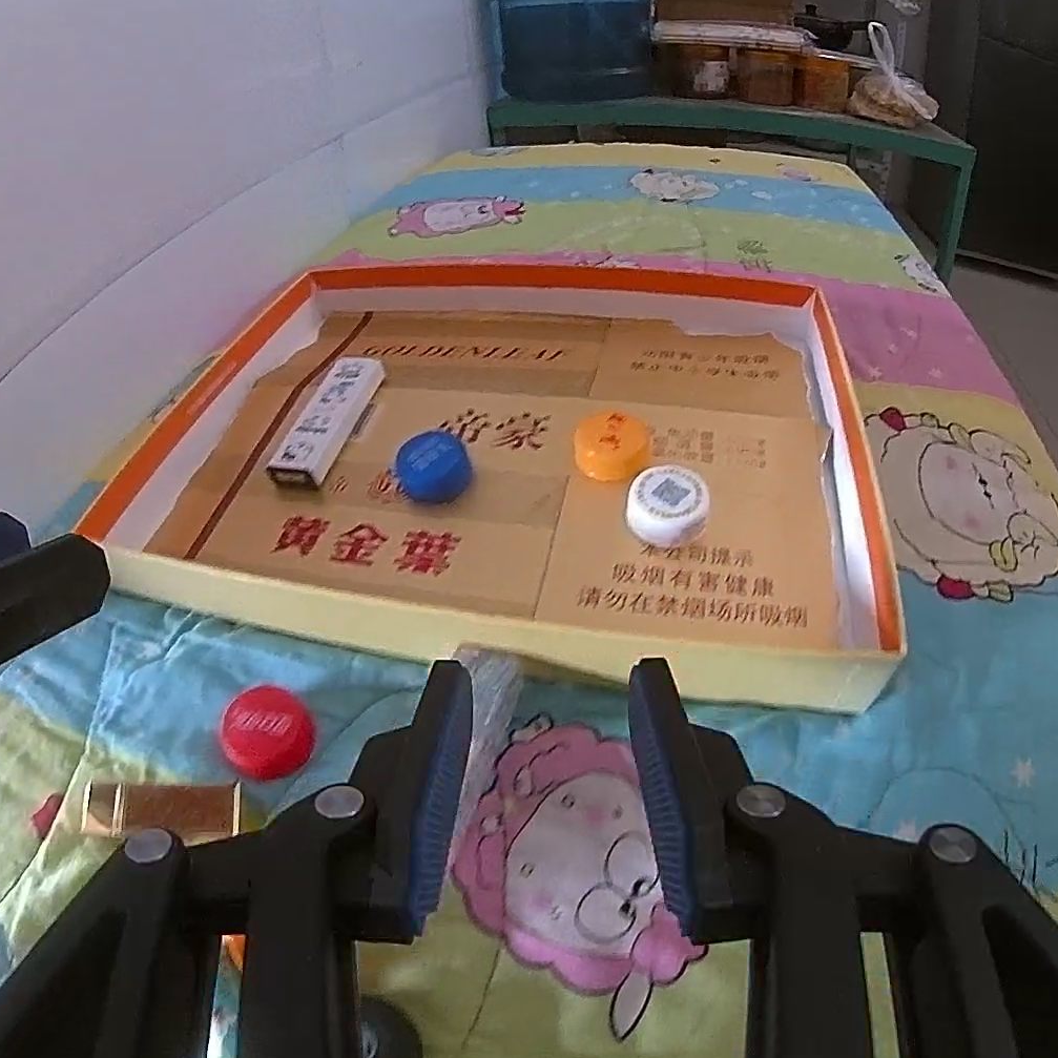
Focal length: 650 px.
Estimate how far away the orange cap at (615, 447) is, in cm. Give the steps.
True span ≈ 2.9 cm
Opposite edges: (575, 447), (649, 447)
Span in the image = 649 - 575 = 74 px
Depth = focal length · true span / span in the image = 650 · 2.9 / 74 = 25.5 cm
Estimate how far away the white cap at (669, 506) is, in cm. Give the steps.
True span ≈ 3.0 cm
Opposite edges: (626, 506), (709, 506)
Span in the image = 709 - 626 = 83 px
Depth = focal length · true span / span in the image = 650 · 3.0 / 83 = 23.5 cm
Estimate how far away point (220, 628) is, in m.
0.21
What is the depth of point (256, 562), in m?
0.24
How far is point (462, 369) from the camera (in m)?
0.32
